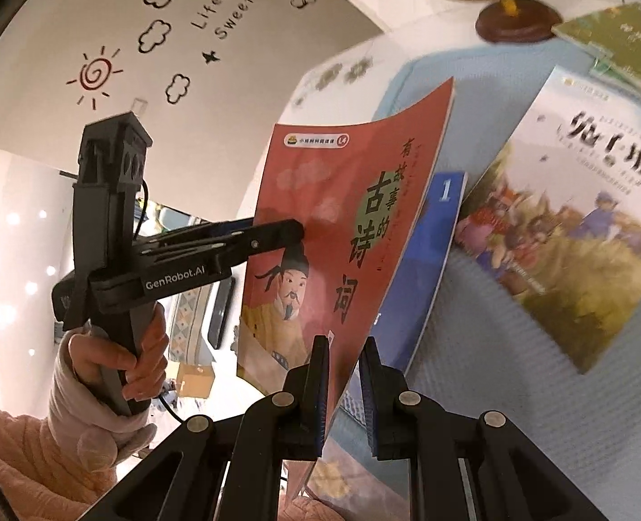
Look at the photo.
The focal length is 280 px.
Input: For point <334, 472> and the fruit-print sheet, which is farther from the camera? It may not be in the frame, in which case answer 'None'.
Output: None
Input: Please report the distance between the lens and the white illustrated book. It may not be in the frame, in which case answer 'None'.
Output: Measured from the camera, the white illustrated book is 12.9cm away.
